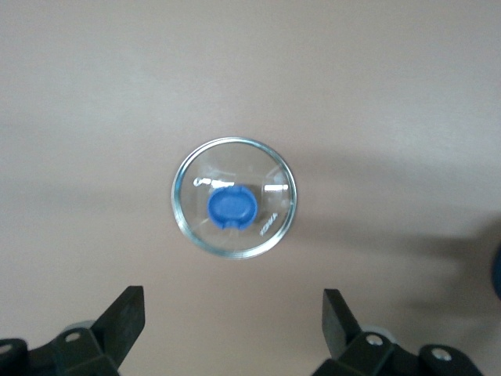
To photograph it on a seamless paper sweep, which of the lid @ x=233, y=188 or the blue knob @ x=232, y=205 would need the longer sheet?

The lid.

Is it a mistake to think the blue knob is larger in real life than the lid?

Yes.

